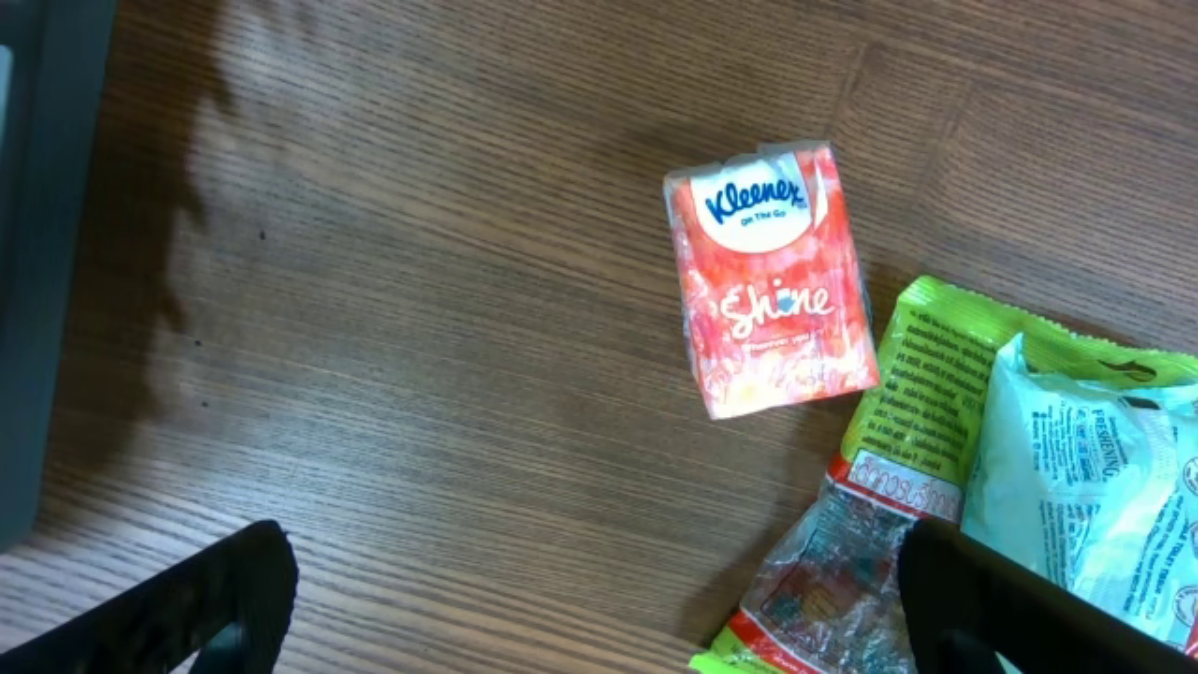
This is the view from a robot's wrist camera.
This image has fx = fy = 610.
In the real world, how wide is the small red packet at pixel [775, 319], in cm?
It measures about 5 cm.
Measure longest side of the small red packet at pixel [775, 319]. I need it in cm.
7 cm end to end.
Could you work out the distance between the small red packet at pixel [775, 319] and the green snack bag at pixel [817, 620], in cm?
Approximately 11 cm.
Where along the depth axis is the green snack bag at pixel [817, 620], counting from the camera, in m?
Maybe 0.21 m.
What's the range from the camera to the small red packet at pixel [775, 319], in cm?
Its depth is about 18 cm.
